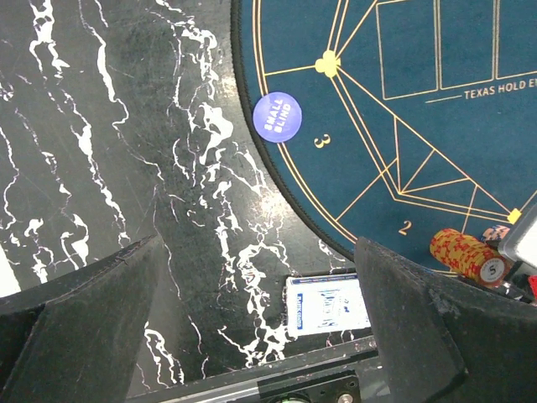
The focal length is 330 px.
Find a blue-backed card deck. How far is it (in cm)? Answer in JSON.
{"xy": [325, 304], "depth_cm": 37.0}
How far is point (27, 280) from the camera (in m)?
0.339
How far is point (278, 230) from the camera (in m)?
0.361
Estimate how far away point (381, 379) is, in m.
0.441
